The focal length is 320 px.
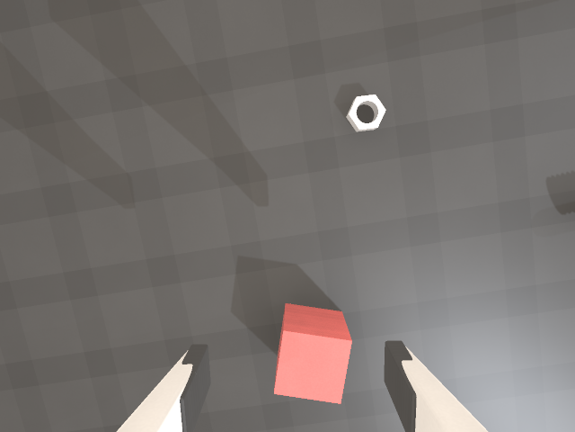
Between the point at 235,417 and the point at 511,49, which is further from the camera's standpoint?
the point at 235,417

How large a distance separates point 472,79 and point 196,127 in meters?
0.145

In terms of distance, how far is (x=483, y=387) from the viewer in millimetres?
187

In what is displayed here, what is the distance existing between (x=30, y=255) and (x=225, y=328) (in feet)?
0.387

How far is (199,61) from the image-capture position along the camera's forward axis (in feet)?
0.550

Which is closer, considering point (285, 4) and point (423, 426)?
point (423, 426)

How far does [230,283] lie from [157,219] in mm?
54

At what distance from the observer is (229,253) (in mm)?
181

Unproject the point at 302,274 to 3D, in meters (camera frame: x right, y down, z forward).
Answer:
(0.008, 0.033, 0.181)

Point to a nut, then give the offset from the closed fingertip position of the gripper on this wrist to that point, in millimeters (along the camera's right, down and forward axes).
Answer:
[373, 105], offset (40, -109, 47)

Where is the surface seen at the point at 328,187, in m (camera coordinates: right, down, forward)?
(0.022, -0.015, 0.175)

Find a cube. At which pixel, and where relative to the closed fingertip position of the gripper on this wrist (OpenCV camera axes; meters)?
(313, 354), offset (0.009, 0.012, 0.035)

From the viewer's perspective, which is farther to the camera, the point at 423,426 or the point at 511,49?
the point at 511,49

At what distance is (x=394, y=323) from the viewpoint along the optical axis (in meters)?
0.184

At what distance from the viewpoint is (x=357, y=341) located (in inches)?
7.31

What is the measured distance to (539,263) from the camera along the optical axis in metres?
0.177

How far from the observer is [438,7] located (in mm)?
162

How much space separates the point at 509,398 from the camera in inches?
7.40

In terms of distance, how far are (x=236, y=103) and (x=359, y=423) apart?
196mm
